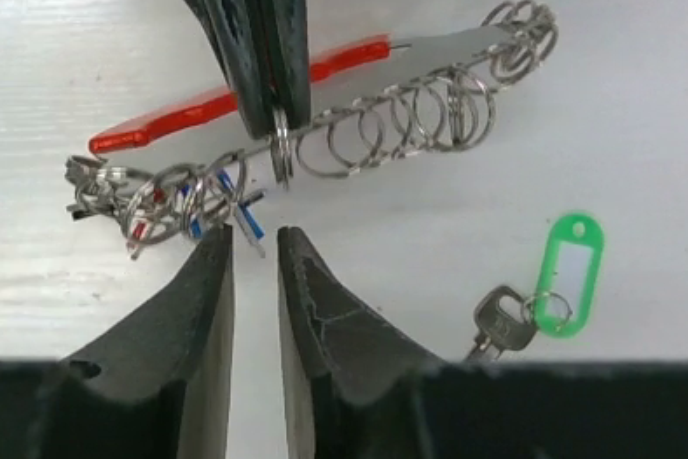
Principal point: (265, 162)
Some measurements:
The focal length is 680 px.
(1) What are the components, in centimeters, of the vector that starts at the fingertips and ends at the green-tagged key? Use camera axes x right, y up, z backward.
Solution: (12.1, -1.8, -11.4)
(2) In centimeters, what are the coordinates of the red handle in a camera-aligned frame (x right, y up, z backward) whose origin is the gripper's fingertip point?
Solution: (-1.6, 3.9, -10.4)
